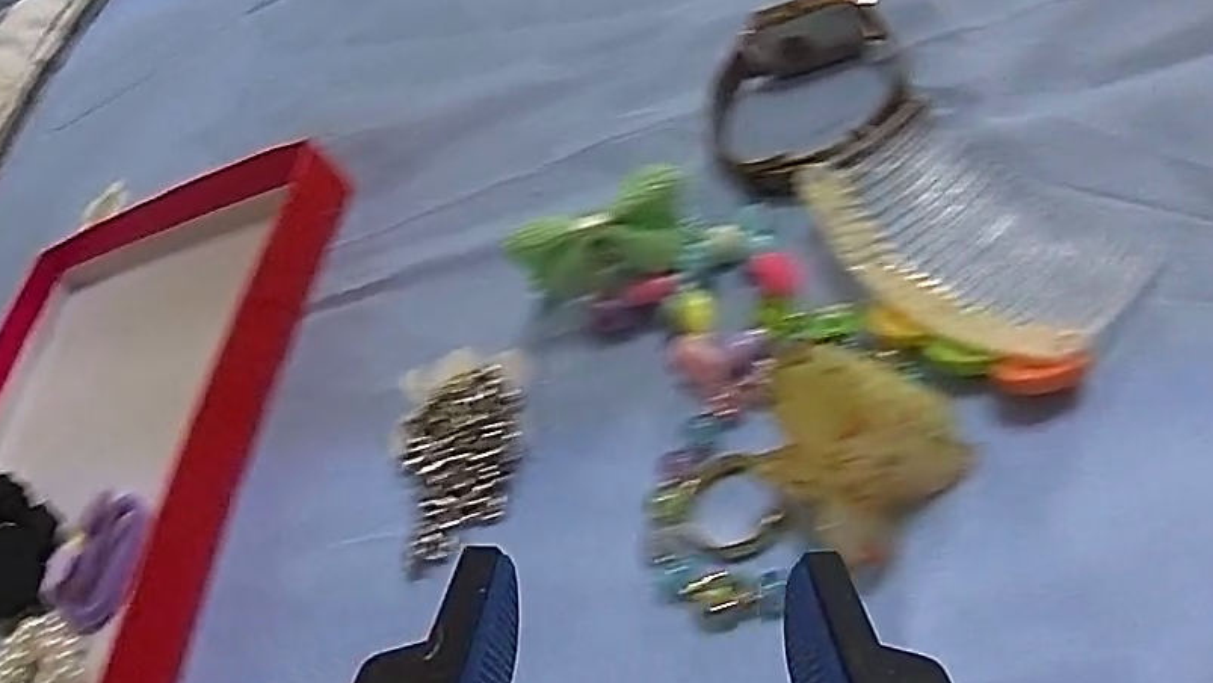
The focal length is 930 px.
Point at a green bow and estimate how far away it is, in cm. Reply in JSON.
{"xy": [629, 242], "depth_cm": 22.3}
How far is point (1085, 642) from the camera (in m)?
0.14
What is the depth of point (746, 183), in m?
0.25
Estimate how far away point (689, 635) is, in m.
0.18
